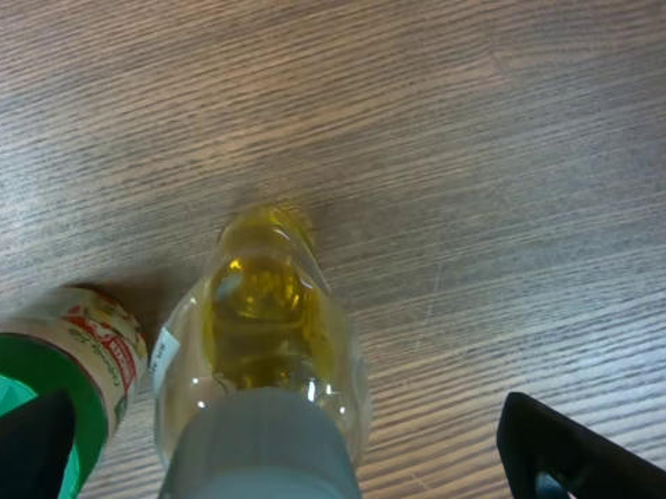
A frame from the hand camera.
TCP lateral offset to the green-lidded jar:
3.1 inches to the left
the green-lidded jar observed depth:
6.2 inches
